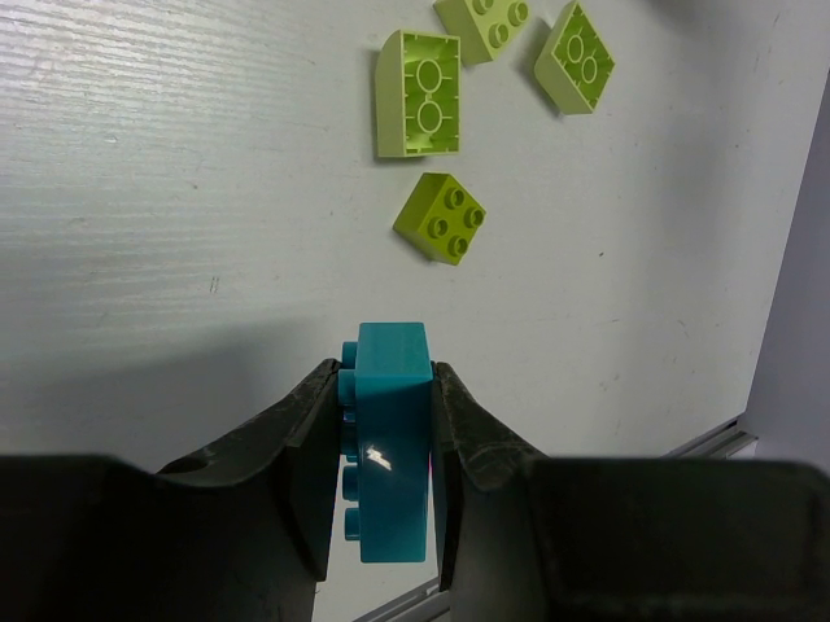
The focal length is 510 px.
If the robot collected items in top-down order as shown in the photo, which of the cyan lego at (384, 381) or the lime green brick at (438, 220) would be collected later? Answer: the cyan lego
Which has less clearance from the photo's bottom edge, the cyan lego at (384, 381) or the lime green brick at (438, 220)? Answer: the cyan lego
